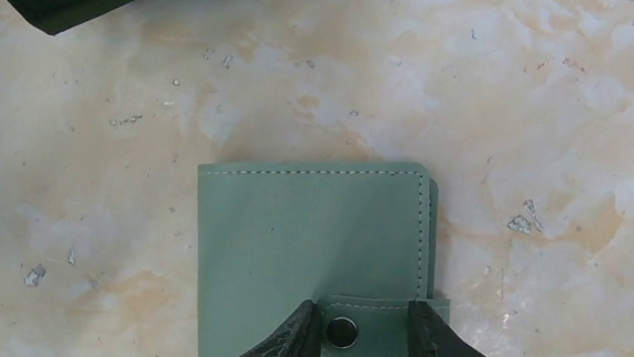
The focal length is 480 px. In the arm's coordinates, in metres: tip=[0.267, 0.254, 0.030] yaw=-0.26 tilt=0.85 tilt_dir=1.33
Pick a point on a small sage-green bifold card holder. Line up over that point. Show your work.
Small sage-green bifold card holder: pixel (316, 229)
Spot straight below the gripper: (367, 308)
Error right in the picture ≈ -0.016 m
Error up in the picture ≈ 0.025 m
Picture right, in the arm's axes = (cos(yaw), sin(yaw)) = (cos(-0.26), sin(-0.26)) = (0.966, -0.257)
Picture up, in the arm's axes = (-sin(yaw), cos(yaw)) = (0.257, 0.966)
Move = error right × picture right + error up × picture up = -0.016 × (0.966, -0.257) + 0.025 × (0.257, 0.966) = (-0.009, 0.028) m
Goal = tip + move = (0.267, 0.254) + (-0.009, 0.028) = (0.258, 0.282) m
Distance to move = √((-0.009)² + 0.028²) = 0.029 m
Lined up before moving (within 0.02 m)? 0.029 ≥ 0.02, so no
